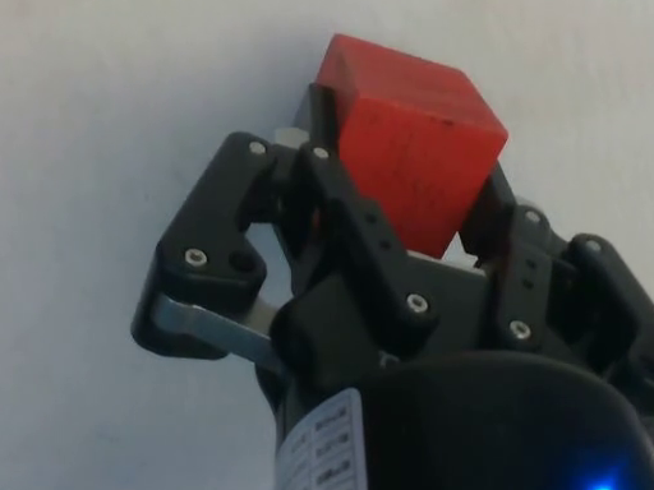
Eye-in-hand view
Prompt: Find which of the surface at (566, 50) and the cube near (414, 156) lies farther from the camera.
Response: The surface at (566, 50).

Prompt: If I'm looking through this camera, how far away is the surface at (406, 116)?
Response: ~21.3 cm.

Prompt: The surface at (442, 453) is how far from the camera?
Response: ~10.7 cm.

